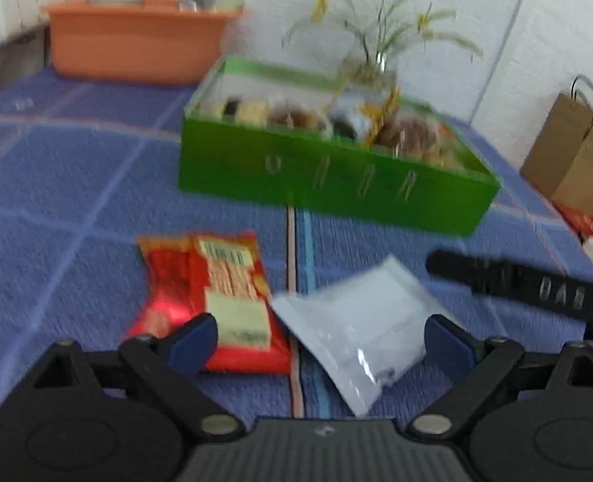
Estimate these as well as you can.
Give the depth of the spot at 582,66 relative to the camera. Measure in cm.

Somewhere near 60 centimetres.

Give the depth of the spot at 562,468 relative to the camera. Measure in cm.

Somewhere near 4 centimetres.

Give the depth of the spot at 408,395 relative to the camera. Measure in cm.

Somewhere near 19 centimetres.

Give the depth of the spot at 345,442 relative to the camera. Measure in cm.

Somewhere near 6 centimetres.

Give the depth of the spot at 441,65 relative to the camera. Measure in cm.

Somewhere near 65 centimetres.

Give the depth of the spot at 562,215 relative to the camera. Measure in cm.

Somewhere near 65 centimetres.

